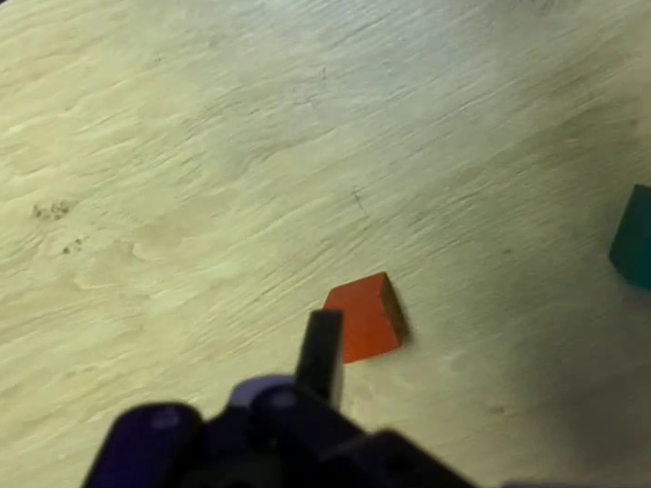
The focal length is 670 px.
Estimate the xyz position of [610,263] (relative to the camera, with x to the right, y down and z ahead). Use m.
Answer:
(0.181, 0.012, 0.412)

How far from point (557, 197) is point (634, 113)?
0.065 meters

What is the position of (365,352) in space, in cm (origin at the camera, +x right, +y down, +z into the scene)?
(2.5, 6.8, 41.7)

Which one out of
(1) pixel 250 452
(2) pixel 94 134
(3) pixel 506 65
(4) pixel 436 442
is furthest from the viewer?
(4) pixel 436 442

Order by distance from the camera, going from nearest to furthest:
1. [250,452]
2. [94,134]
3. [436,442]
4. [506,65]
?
[250,452], [506,65], [94,134], [436,442]

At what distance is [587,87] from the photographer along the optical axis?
15.14 inches

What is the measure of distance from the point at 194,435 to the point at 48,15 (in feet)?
1.254

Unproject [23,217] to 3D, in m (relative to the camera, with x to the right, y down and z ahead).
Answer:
(-0.197, -0.016, 0.463)

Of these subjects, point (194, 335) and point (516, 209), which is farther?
point (194, 335)

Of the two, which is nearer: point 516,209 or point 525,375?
point 516,209

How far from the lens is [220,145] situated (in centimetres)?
42.8

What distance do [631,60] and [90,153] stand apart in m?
0.333

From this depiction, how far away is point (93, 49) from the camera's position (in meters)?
0.423

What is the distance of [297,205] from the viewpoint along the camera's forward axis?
0.432 m

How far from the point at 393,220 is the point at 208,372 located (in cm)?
17.2

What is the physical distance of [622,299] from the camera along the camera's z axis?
418 mm

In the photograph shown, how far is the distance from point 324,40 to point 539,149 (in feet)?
0.471

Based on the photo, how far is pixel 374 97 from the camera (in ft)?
1.330

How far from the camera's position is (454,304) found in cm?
43.6

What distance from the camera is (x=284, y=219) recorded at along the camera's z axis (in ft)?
1.430

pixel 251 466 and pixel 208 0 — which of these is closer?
pixel 251 466

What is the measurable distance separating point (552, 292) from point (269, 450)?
0.351m

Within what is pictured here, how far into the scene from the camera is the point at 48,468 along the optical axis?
52.3cm
